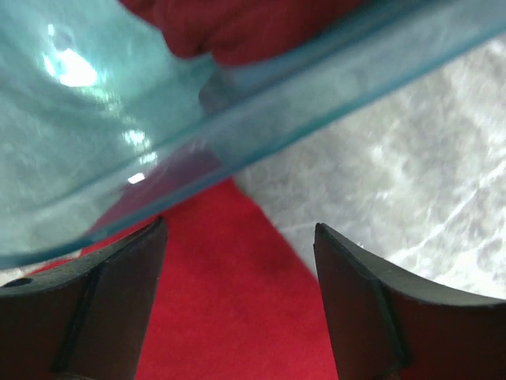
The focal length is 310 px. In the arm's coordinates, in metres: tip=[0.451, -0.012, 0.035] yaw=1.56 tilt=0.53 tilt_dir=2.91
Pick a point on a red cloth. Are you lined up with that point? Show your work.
Red cloth: at (238, 316)
Going straight down, the gripper lands at: (236, 211)
Gap right in the picture: about 0.000 m
Gap up in the picture: about -0.075 m
Picture right, in the arm's axes = (cos(yaw), sin(yaw)) = (cos(1.56), sin(1.56)) = (0.011, 1.000)
Picture up, in the arm's axes = (-sin(yaw), cos(yaw)) = (-1.000, 0.011)
Move = gap right * picture right + gap up * picture up = 0.000 * (0.011, 1.000) + (-0.075) * (-1.000, 0.011) = (0.075, -0.001) m
Goal = tip + move = (0.451, -0.012) + (0.075, -0.001) = (0.526, -0.013) m
Distance to move = sqrt(0.075^2 + (-0.001)^2) = 0.075 m
Lined up (within 0.02 m)? 0.075 >= 0.02, so no
